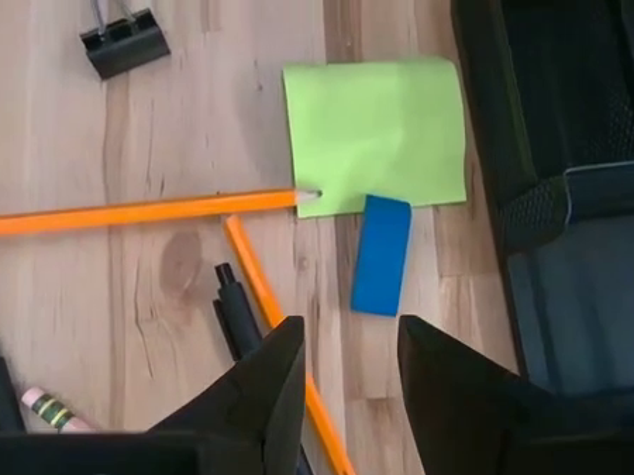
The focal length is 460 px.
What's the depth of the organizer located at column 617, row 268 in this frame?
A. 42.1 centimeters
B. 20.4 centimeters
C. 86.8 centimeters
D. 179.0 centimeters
B
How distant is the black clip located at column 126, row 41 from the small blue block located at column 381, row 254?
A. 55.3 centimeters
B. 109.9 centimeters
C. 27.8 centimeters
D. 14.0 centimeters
D
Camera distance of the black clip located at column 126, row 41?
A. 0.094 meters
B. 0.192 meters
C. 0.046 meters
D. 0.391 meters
B
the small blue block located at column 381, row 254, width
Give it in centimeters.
2.1 centimeters
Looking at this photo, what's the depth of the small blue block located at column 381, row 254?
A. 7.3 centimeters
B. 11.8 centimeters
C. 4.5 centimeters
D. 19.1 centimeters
D
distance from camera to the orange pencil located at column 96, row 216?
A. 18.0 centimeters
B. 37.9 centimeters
A
